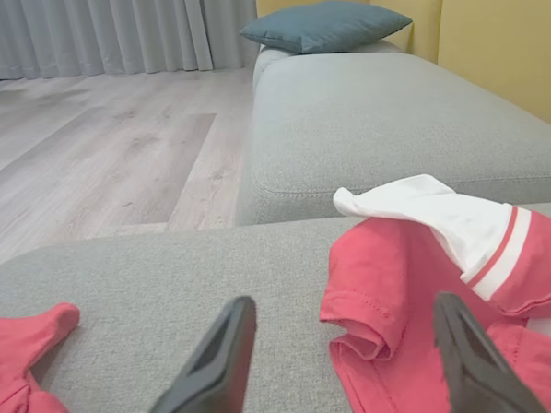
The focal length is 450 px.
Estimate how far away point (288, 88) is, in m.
1.014
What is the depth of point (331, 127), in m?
0.733
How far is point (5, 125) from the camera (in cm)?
219.9
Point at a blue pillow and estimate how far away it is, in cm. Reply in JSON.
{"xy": [327, 27], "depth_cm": 154.2}
